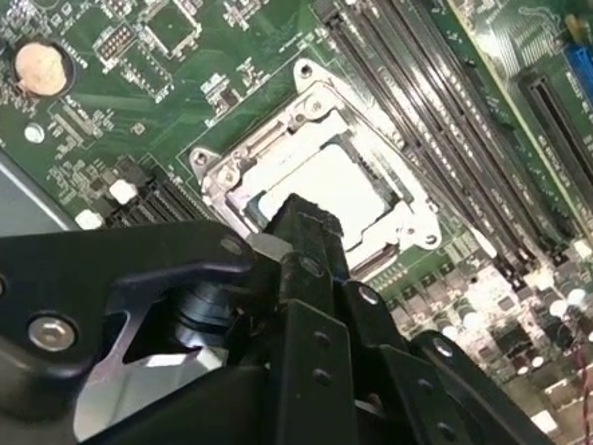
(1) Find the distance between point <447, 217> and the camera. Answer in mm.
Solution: 245 mm.
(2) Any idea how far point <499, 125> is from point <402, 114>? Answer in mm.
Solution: 39 mm.
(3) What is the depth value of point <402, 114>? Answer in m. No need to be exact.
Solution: 0.22 m.
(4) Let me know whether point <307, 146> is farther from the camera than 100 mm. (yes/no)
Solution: Yes.
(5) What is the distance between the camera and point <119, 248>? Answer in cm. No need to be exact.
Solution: 9 cm.
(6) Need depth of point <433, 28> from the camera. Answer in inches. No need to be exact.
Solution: 8 in.
